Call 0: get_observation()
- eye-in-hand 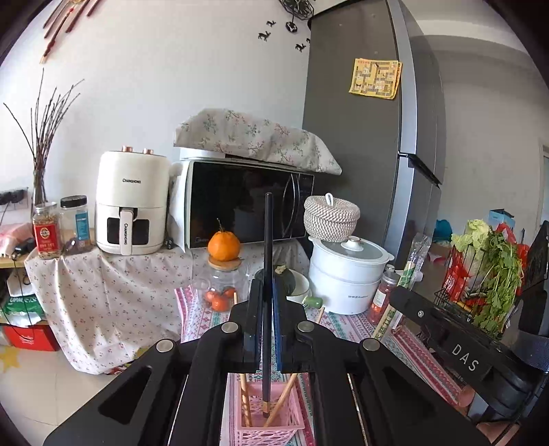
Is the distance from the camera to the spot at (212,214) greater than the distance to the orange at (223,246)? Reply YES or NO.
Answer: YES
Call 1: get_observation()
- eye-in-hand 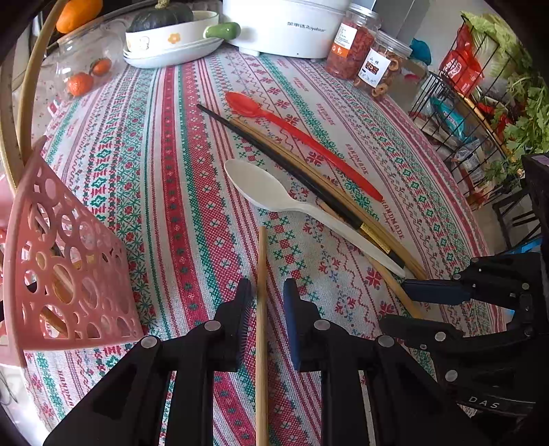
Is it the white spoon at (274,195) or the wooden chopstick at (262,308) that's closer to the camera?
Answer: The wooden chopstick
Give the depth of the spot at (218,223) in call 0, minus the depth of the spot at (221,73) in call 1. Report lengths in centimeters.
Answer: 38.2 cm
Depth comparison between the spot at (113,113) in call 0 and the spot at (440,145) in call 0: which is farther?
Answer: The spot at (440,145) in call 0
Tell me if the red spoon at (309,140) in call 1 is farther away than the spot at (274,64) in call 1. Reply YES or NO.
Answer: NO
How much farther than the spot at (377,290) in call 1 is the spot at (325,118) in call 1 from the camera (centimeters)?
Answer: 7.4 cm
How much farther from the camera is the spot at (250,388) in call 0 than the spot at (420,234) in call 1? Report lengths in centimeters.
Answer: 5.7 cm
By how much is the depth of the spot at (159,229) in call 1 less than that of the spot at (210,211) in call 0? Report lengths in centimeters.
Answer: 44.8 cm
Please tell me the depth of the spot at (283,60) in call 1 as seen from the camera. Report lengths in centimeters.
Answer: 27.2 cm
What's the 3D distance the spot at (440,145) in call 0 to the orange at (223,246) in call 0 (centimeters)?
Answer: 133.5 cm
